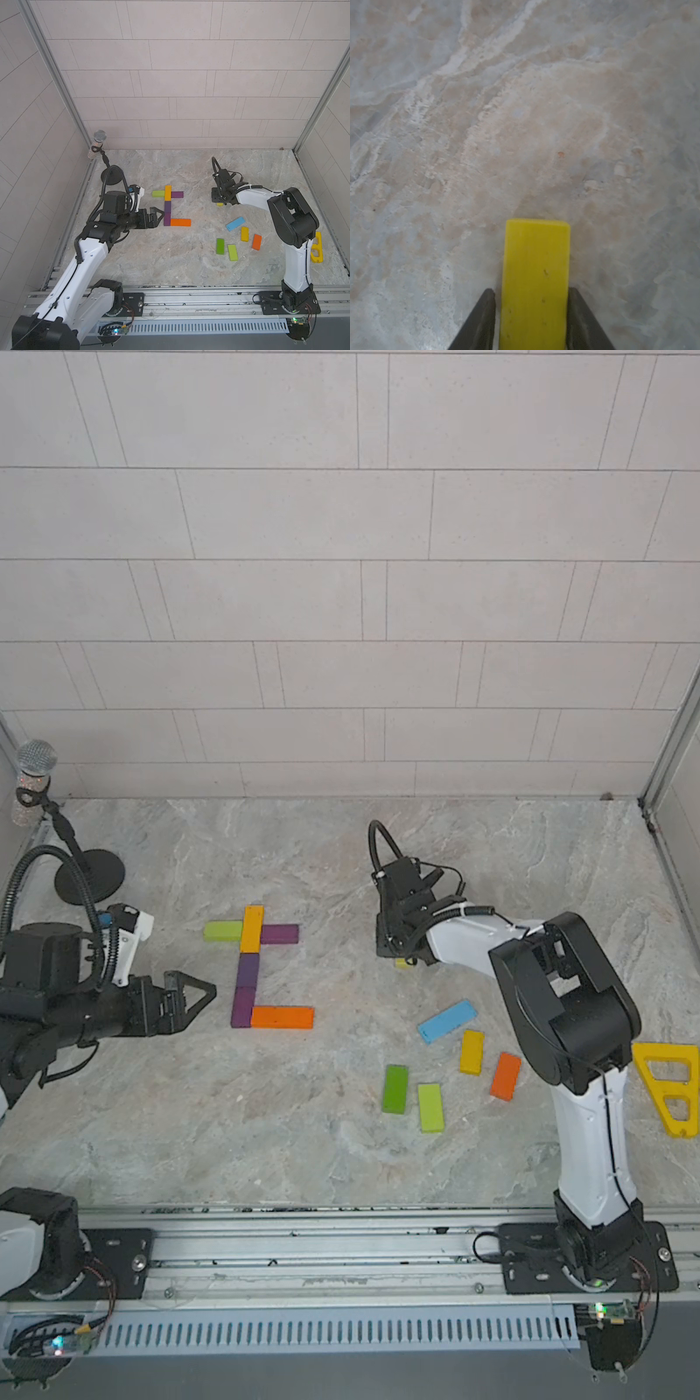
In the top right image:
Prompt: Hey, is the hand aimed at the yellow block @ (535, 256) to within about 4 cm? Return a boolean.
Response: true

